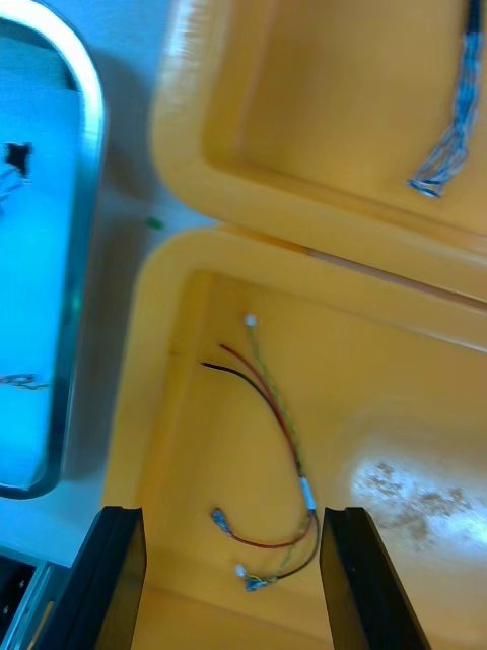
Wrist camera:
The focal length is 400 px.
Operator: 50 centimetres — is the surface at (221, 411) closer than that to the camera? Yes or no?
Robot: yes
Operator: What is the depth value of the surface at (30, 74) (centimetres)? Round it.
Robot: approx. 18 centimetres
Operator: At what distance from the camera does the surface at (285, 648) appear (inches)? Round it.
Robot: approx. 12 inches
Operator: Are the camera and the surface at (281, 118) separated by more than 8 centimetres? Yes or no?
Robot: yes
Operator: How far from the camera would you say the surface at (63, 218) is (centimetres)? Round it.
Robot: approx. 20 centimetres
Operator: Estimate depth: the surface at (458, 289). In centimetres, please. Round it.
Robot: approx. 13 centimetres
